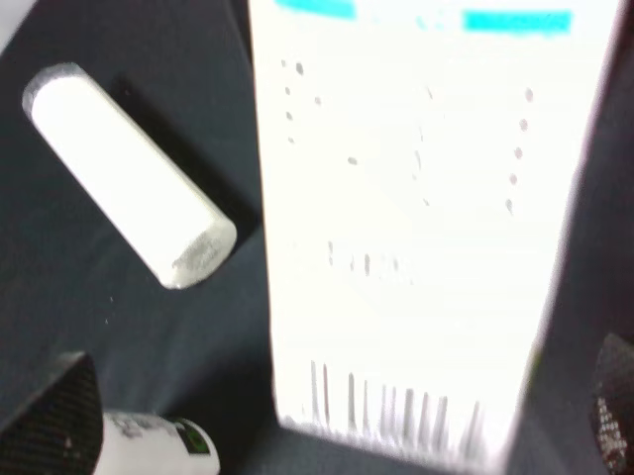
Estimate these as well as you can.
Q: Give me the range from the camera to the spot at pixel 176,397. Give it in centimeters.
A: Around 32.7 centimeters
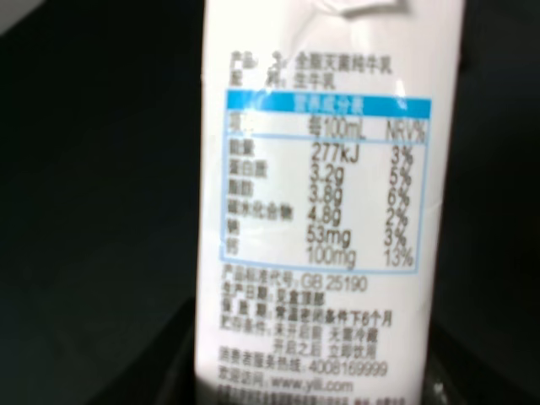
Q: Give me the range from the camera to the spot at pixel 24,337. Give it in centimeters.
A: Around 37.4 centimeters
